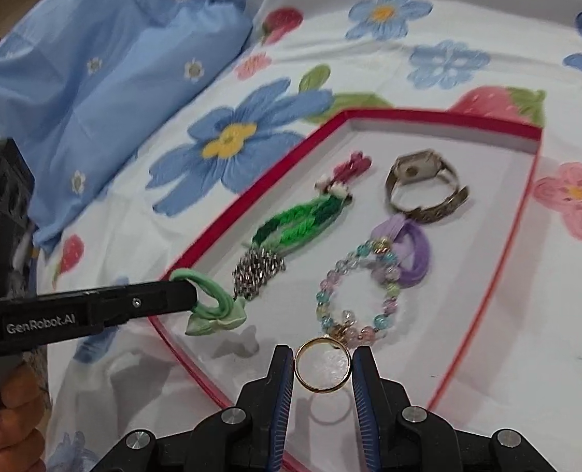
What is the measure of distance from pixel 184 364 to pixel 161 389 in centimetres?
2.5

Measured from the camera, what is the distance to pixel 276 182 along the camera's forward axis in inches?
11.73

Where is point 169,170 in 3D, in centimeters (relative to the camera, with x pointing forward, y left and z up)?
(44.8, 18.3, 10.2)

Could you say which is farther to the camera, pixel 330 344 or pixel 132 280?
pixel 132 280

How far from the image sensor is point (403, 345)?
0.154 metres

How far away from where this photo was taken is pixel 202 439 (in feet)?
0.212

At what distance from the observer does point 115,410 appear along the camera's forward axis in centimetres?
16.4

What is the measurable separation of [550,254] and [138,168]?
1.878 feet

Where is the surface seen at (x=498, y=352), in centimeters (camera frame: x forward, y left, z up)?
(12.8, -10.4, -5.7)

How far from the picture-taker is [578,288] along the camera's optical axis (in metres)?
0.126

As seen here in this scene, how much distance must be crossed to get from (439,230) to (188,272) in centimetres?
16.1

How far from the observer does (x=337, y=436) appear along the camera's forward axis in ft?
0.436

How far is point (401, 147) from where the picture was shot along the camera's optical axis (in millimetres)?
281

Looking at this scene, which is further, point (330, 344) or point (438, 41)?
point (438, 41)

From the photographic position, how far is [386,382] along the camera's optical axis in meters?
0.090

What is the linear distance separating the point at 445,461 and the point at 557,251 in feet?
0.547

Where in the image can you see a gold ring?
(322, 372)

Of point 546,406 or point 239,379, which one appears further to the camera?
point 239,379
